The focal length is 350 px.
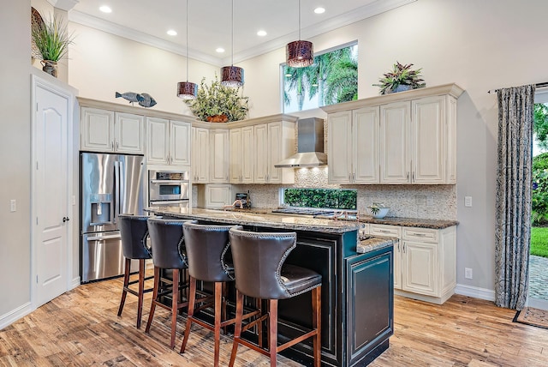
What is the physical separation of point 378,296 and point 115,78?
5.34m

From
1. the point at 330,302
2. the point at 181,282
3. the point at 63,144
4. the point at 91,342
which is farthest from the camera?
the point at 63,144

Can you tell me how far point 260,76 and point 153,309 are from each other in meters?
4.85

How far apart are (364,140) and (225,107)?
10.4 ft

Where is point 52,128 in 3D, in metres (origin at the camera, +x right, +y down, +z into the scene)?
(-2.72, -0.68, 4.24)

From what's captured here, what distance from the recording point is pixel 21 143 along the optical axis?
12.1ft

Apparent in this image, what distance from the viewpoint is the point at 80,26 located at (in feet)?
17.6

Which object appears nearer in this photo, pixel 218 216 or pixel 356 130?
pixel 218 216

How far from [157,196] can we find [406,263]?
12.8ft

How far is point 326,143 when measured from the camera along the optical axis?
5684 millimetres

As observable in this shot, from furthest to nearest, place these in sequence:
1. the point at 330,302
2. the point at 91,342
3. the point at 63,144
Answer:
the point at 63,144 → the point at 91,342 → the point at 330,302

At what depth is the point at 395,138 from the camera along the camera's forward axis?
4480mm

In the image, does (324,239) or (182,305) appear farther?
(182,305)

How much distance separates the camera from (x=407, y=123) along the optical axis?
14.3 feet

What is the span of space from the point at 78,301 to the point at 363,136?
418 cm

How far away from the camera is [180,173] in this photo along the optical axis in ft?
19.9

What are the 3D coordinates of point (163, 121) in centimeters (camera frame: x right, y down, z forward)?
(-186, -104, 581)

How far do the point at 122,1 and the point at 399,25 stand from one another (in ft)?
12.9

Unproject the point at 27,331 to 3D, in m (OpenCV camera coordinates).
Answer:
(-2.34, 1.41, 3.29)

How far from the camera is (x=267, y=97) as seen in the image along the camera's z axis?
21.7 feet

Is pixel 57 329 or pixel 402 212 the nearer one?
pixel 57 329

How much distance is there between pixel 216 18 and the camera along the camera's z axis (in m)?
5.49

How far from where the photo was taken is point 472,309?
3.82 m
